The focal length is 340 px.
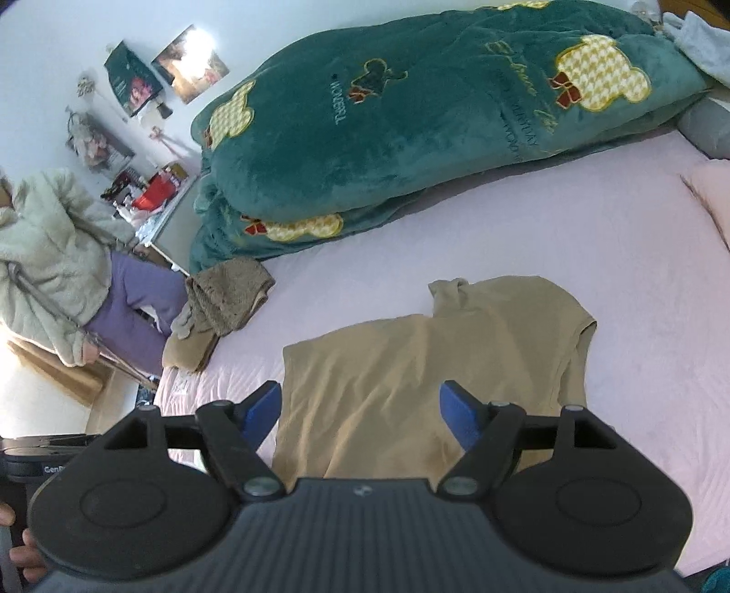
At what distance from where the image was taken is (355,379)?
60.7 centimetres

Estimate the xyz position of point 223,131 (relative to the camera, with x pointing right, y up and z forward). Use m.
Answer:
(-0.379, 0.487, 0.779)

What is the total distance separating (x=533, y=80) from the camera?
51.4cm

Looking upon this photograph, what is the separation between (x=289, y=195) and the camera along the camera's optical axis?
0.71 m

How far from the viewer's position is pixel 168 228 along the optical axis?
51.21 inches

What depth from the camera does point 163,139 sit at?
1292 millimetres

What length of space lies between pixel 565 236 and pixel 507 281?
0.17 metres

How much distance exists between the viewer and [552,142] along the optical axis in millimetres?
579

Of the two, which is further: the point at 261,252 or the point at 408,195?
the point at 261,252

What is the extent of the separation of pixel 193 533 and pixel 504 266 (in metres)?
0.64

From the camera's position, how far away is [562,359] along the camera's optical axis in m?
0.44

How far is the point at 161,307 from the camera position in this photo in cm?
93.8

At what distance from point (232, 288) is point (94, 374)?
88.92 inches

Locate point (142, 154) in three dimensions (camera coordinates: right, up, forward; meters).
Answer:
(-1.145, 0.803, 1.356)

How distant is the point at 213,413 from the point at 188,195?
5.326ft

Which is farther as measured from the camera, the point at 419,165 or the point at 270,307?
the point at 270,307

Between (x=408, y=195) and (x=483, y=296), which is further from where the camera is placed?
(x=408, y=195)

